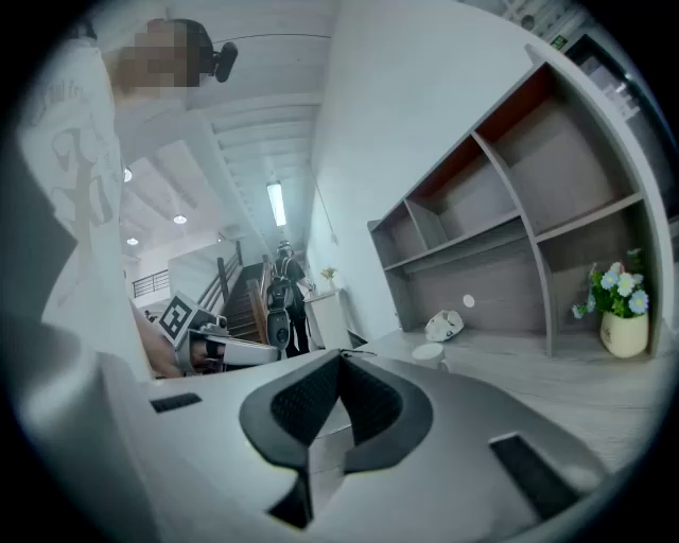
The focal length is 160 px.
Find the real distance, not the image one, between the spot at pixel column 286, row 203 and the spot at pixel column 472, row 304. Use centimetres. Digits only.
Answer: 323.5
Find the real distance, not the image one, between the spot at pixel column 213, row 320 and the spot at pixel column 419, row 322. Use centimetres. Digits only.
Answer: 89.3
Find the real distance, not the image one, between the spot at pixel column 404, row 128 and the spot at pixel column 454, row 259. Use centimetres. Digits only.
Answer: 60.8
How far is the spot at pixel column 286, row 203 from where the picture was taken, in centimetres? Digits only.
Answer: 295.7
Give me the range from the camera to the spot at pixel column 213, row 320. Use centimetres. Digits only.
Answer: 22.4
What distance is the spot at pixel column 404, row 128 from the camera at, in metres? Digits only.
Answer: 0.549
